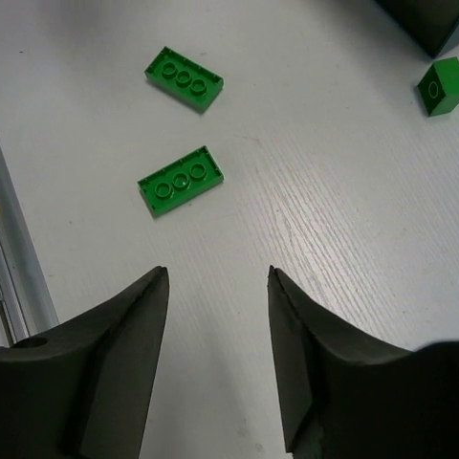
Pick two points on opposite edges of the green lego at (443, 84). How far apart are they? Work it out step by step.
Actual size ≈ 3.9 cm
Endpoints: (435, 62), (453, 108)
Size in the image = √((453 - 435)² + (108 - 62)²) = 49 px
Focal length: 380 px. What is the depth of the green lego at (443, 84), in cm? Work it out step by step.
Distance from the camera = focal length · actual size / size in the image = 380 · 3.9 / 49 = 30.2 cm
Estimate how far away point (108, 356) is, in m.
0.08
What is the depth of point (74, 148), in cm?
33.0
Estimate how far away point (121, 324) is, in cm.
9.0
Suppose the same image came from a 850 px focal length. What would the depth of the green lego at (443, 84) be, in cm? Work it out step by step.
Distance from the camera = focal length · actual size / size in the image = 850 · 3.9 / 49 = 67.7 cm
